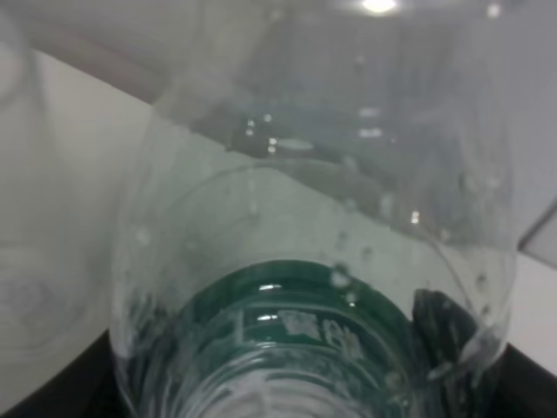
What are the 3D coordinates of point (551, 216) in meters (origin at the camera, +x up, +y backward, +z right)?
(-0.002, -0.289, 0.150)

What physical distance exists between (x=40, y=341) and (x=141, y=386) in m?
0.142

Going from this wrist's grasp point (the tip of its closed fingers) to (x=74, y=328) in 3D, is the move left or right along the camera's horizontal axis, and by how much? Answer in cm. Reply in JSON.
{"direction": "left", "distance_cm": 9.1}

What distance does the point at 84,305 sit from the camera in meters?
0.233

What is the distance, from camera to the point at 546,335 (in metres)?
0.270

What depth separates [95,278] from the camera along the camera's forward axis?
0.243m

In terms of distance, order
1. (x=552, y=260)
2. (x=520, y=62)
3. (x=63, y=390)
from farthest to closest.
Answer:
(x=552, y=260) → (x=520, y=62) → (x=63, y=390)

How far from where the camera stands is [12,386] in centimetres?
21.2

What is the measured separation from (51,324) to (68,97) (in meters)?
0.147

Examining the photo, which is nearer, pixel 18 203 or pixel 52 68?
pixel 18 203

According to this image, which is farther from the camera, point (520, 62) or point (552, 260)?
point (552, 260)

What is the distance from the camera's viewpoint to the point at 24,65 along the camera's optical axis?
319mm

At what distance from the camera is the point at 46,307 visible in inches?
8.90

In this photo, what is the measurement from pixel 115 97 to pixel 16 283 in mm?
137

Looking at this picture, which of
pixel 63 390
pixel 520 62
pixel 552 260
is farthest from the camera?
pixel 552 260

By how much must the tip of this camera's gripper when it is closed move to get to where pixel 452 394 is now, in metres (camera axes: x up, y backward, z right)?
(-0.002, 0.024, 0.027)

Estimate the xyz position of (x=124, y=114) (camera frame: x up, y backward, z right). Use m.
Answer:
(0.058, -0.314, -0.090)

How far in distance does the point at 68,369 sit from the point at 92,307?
0.154 metres

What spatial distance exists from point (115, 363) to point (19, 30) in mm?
318

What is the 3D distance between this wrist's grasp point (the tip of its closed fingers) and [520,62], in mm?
187

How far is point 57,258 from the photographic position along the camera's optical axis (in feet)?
0.798

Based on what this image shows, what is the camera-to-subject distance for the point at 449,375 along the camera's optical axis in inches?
3.81

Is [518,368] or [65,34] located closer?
[518,368]

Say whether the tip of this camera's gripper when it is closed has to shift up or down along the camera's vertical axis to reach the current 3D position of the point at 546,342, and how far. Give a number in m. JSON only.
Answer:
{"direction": "down", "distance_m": 0.035}

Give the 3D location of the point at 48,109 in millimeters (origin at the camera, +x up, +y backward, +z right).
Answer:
(59, -302, -130)

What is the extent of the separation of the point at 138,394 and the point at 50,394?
0.020 meters

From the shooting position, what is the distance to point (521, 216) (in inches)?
11.78
